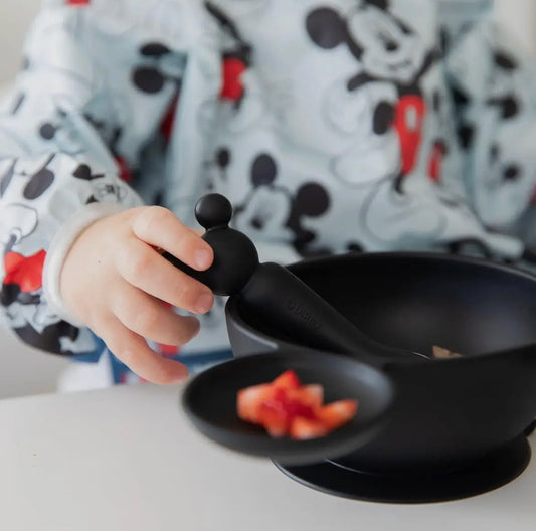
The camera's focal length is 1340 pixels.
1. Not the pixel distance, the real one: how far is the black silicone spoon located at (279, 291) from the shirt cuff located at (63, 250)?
13.6 centimeters
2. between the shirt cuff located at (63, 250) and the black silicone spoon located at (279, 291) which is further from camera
the shirt cuff
